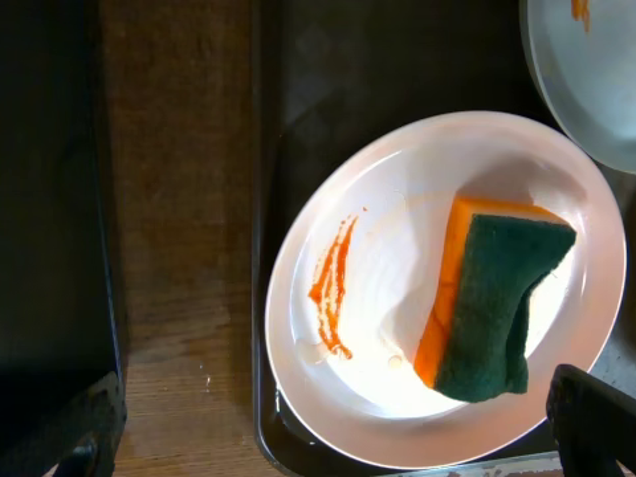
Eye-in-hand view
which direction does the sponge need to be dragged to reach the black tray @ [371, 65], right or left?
Left
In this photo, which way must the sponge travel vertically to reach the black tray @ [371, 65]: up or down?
Up
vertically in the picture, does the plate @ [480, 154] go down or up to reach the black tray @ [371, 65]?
Up
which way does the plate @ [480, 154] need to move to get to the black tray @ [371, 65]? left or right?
Left
